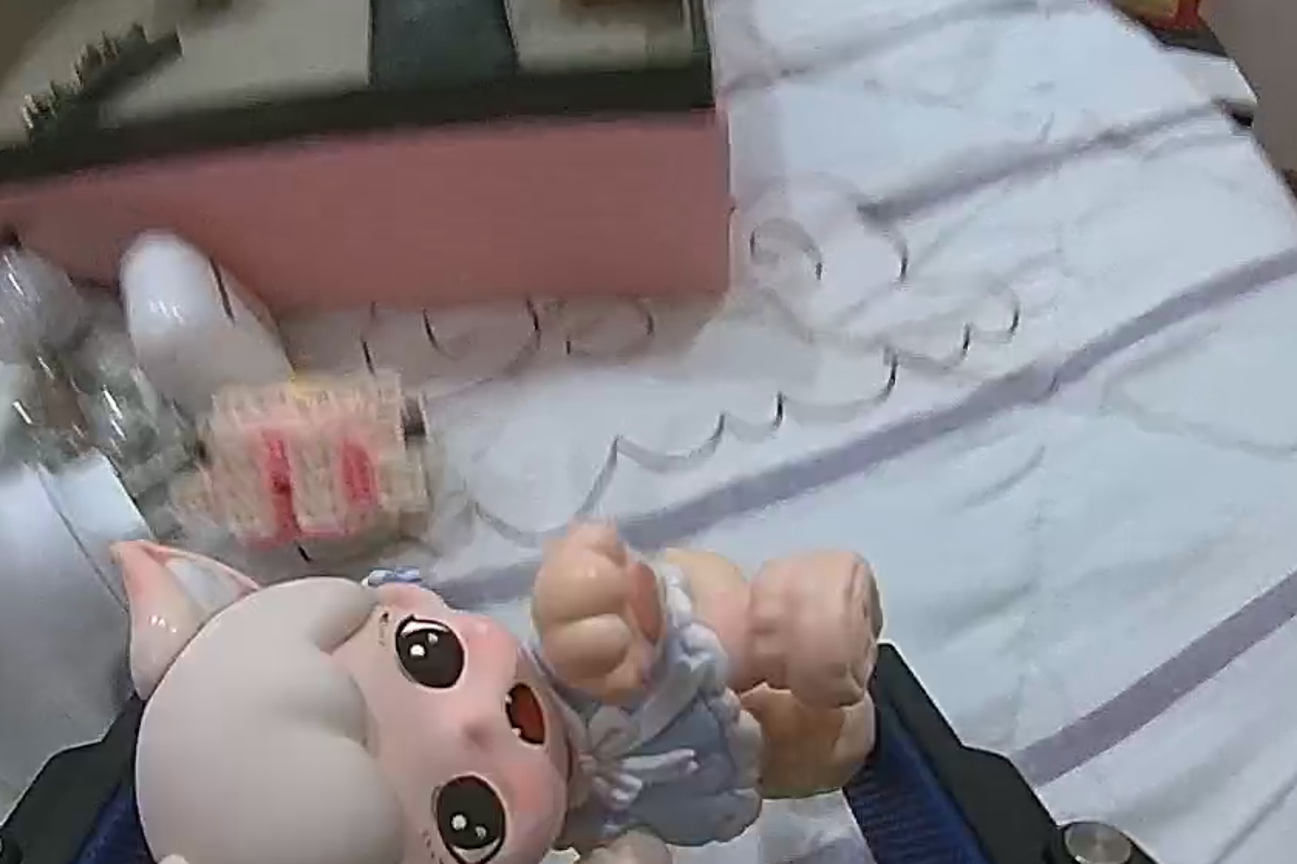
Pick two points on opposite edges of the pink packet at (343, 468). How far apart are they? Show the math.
Physical size ≈ 4.1 cm
Endpoints: (196, 470), (425, 467)
Apparent size = sqrt((425 - 196)^2 + (470 - 467)^2) = 229 px
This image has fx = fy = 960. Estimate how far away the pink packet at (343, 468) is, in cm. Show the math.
Depth = focal length * physical size / apparent size = 960 * 4.1 / 229 = 17.2 cm
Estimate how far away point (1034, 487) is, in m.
0.162
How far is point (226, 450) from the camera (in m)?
0.161
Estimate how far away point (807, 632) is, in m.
0.083
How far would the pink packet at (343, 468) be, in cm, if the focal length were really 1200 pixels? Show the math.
Depth = focal length * physical size / apparent size = 1200 * 4.1 / 229 = 21.5 cm
